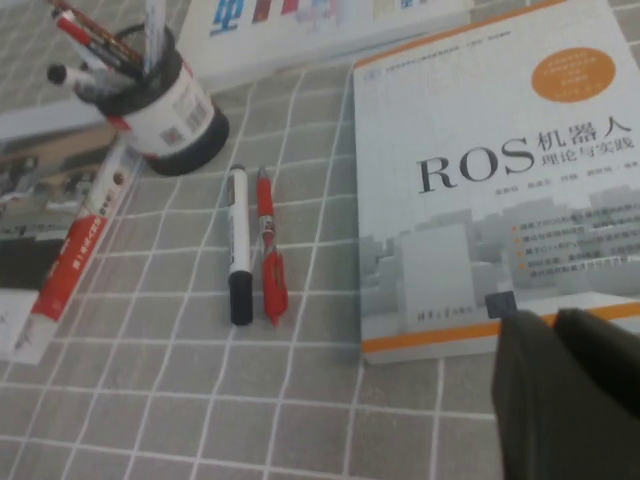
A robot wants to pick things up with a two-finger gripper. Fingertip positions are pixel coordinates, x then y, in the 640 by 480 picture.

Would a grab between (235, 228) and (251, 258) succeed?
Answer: No

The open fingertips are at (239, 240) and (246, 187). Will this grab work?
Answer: No

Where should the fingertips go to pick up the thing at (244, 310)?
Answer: [[221, 249], [265, 236]]

